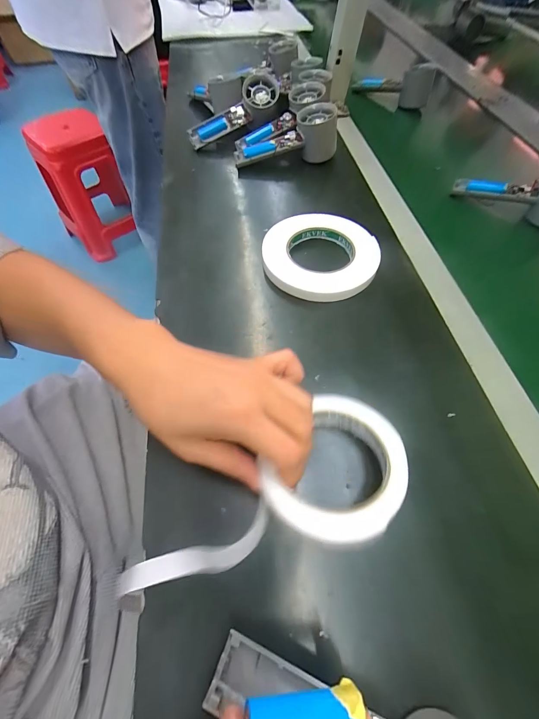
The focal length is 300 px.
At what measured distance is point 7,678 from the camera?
0.22 m

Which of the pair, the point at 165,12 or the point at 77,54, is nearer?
the point at 77,54

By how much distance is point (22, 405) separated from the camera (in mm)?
380

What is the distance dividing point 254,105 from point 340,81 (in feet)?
0.70

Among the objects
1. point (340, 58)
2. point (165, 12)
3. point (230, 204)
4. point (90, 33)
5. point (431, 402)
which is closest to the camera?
point (431, 402)

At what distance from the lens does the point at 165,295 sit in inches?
13.96

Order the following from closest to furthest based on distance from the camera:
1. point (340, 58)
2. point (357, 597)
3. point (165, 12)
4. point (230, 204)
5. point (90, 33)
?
1. point (357, 597)
2. point (230, 204)
3. point (340, 58)
4. point (90, 33)
5. point (165, 12)

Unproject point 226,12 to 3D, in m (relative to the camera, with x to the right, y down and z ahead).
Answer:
(-0.126, -1.026, 0.887)

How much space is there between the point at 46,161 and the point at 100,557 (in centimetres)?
135.2

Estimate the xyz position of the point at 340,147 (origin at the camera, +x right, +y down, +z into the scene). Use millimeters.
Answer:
(108, -320, 454)

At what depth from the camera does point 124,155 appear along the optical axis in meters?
0.79

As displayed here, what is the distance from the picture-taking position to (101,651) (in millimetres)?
295

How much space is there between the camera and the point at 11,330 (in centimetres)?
29.2

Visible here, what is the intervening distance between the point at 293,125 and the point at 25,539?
602 mm

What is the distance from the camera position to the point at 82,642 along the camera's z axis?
0.875 ft

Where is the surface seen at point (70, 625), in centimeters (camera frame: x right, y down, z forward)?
(-17.4, 23.3, 26.3)

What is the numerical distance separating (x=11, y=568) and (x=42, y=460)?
0.12 m

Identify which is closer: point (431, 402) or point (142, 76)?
point (431, 402)

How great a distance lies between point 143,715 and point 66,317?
0.27m

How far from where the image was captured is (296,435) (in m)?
0.20

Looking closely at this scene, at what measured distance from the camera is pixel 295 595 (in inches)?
7.99

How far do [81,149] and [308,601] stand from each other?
141.3 cm

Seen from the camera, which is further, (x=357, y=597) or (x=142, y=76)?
(x=142, y=76)
